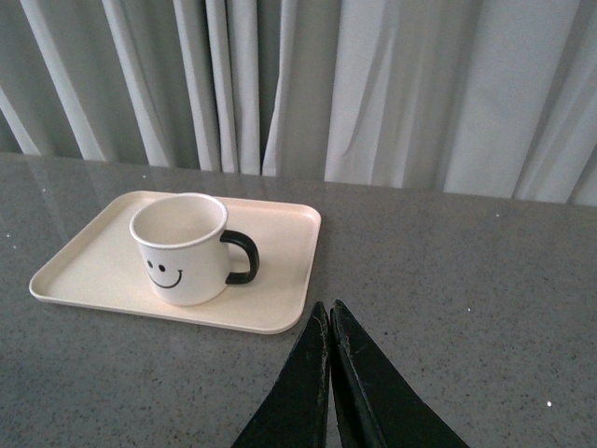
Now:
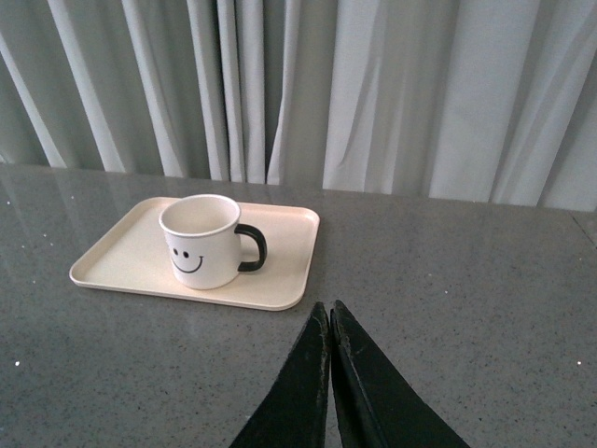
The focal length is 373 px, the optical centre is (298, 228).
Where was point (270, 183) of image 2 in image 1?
[265, 174]
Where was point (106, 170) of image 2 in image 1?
[84, 158]
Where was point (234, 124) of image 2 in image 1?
[225, 108]
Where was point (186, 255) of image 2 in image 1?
[162, 268]
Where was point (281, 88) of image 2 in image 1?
[277, 66]
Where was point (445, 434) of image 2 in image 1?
on the gripper
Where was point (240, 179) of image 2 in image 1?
[232, 170]
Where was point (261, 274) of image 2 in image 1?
[253, 287]
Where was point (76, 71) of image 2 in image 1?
[42, 45]
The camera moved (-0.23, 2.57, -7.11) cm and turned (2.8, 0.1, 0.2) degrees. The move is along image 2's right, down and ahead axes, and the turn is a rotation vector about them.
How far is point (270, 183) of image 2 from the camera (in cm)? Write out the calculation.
Match in image 1: (265, 174)
Lens distortion: small
Corrected for the turn = (265, 174) rotated by (-2.8, -0.1, -0.2) degrees = (264, 193)
Disparity in y = 193 - 183 = 10 px
Pixels from centre = 193 - 228 = -35 px
Depth = (focal length × move down - pixels from centre × move ahead) / disparity = (373 × 2.57 - (-35) × (-7.11)) / 10 = (958.61 - 248.85) / 10 = 709.76 / 10 = 71.0 cm
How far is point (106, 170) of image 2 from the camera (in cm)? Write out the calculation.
Match in image 1: (84, 158)
Lens distortion: small
Corrected for the turn = (84, 158) rotated by (-2.8, -0.1, -0.2) degrees = (85, 177)
Disparity in x = 85 - 106 = -21 px
Pixels from centre = 85 - 298 = -213 px
Depth = (focal length × move right - pixels from centre × move ahead) / disparity = (373 × (-0.23) - (-213) × (-7.11)) / (-21) = (-85.79 - 1514.43) / (-21) = -1600.22 / (-21) = 76.2 cm
